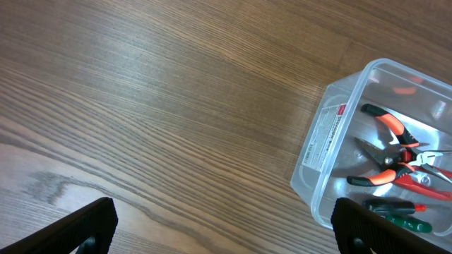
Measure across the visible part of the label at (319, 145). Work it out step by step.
Actual span ~ 7.6 cm
Opposite edges: (311, 167), (334, 106)
Span in pixels = sqrt((334 - 311)**2 + (167 - 106)**2) = 65 px
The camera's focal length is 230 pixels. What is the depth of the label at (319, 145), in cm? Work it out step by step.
Depth = focal length * actual span / span in pixels = 230 * 7.6 / 65 = 26.9 cm
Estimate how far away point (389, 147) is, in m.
0.339
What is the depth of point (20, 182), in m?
0.299
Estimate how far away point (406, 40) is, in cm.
33.6
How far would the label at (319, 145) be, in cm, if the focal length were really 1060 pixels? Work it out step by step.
Depth = focal length * actual span / span in pixels = 1060 * 7.6 / 65 = 123.9 cm
